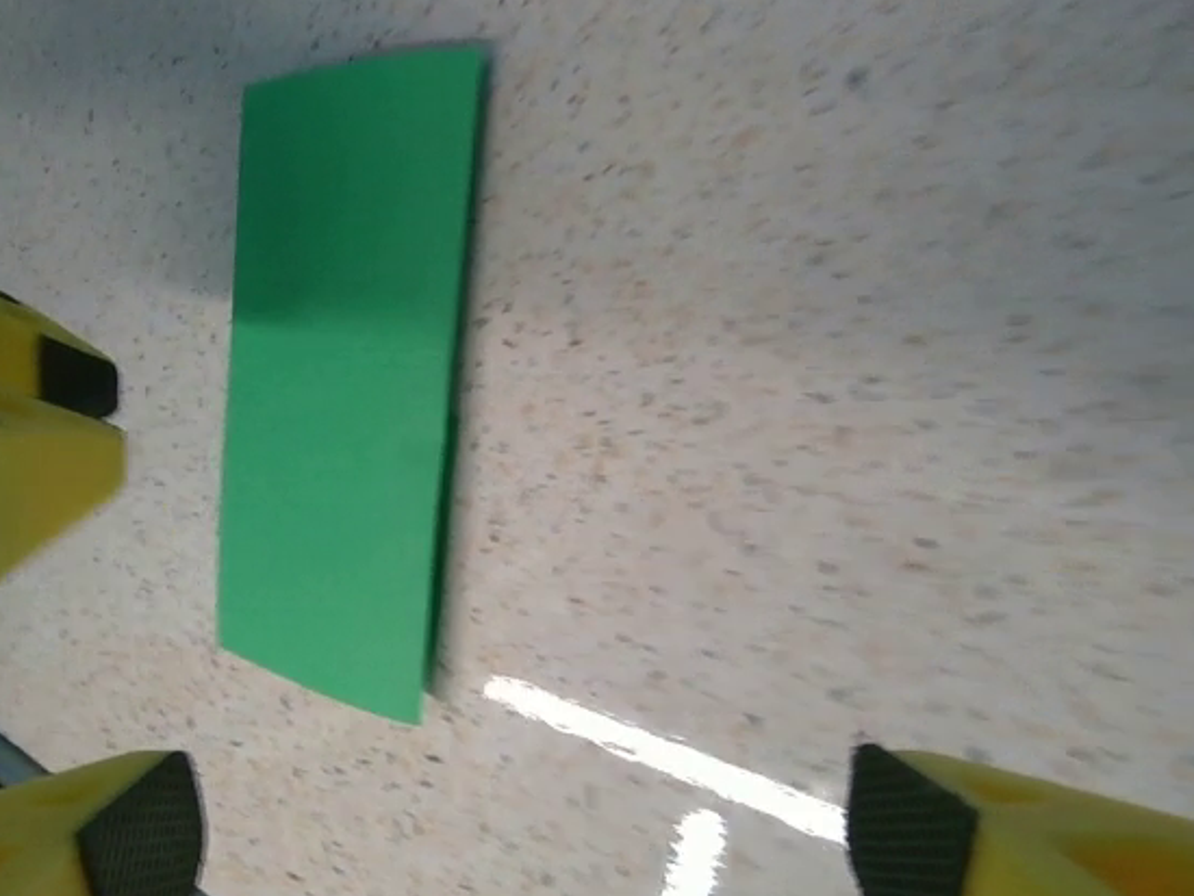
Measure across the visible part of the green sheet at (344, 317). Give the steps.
Real size ~ 20.3 cm
Opposite edges: (312, 689), (367, 60)
Size in pixels = sqrt((367 - 312)**2 + (689 - 60)**2) = 631 px
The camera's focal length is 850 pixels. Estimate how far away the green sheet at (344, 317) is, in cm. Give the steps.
Distance from the camera = focal length * real size / size in pixels = 850 * 20.3 / 631 = 27.3 cm
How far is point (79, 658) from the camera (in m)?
0.377
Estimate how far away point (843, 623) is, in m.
0.186
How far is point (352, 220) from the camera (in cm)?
26.7
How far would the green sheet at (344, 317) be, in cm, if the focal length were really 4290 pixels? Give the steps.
Distance from the camera = focal length * real size / size in pixels = 4290 * 20.3 / 631 = 138.0 cm
